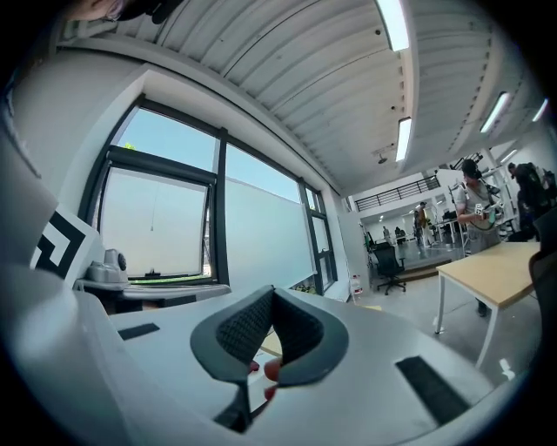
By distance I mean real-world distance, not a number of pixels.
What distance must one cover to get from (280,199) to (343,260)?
1950mm

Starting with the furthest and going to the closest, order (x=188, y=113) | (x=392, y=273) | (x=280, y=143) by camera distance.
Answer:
(x=392, y=273) → (x=280, y=143) → (x=188, y=113)

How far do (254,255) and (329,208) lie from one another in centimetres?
235.6

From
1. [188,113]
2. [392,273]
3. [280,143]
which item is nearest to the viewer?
[188,113]

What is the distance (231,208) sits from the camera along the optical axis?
120.5 cm

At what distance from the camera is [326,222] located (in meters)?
2.953

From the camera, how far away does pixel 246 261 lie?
1183mm

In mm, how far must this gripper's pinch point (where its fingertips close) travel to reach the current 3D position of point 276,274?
1431

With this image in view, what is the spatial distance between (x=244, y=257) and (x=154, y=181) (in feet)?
3.249

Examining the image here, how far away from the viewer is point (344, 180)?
3.340 m

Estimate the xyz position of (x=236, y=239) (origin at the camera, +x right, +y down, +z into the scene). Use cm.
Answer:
(-35.2, 15.5, 116.5)

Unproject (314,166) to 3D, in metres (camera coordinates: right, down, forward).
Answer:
(0.758, -1.059, 2.354)

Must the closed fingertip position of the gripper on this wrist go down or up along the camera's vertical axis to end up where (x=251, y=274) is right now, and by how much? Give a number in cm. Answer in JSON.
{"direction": "down", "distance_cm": 44.4}

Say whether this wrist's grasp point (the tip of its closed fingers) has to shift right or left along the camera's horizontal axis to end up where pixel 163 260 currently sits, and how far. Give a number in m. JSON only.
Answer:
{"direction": "left", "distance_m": 0.799}

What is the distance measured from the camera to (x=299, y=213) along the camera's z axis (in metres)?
2.205

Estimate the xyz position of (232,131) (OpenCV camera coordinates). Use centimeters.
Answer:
(-48.4, -104.5, 129.9)

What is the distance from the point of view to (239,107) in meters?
1.122

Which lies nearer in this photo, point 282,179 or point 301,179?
point 282,179

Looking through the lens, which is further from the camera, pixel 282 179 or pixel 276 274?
pixel 282 179

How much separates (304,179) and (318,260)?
1.590 metres

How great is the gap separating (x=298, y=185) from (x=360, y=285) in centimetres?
239.1

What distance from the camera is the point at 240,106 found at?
3.644 feet

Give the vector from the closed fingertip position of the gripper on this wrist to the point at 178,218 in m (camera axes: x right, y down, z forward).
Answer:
(-0.740, -0.083, 0.786)

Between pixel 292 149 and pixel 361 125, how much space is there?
1195mm

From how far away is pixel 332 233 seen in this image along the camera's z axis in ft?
9.327

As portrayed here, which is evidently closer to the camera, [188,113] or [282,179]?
[188,113]

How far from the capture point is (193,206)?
0.994 m
